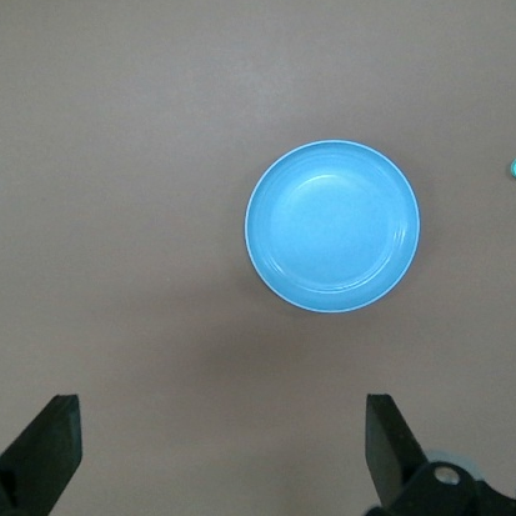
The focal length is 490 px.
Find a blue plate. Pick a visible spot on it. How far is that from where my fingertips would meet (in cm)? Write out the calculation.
Where the fingertips would meet: pixel (224, 404), depth ~ 16.4 cm
Blue plate: pixel (332, 221), depth ~ 56.6 cm
Forward = object depth - fingertip depth = 56.6 - 16.4 = 40.2 cm
Right of the fingertips ~ 10.1 cm
Down from the fingertips ~ -6.2 cm
Distance = sqrt(forward**2 + right**2 + down**2) = sqrt(40.2**2 + 10.1**2 + (-6.2)**2) = 41.9 cm
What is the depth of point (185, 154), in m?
0.563
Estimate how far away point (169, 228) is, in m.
0.573
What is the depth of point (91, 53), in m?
0.551
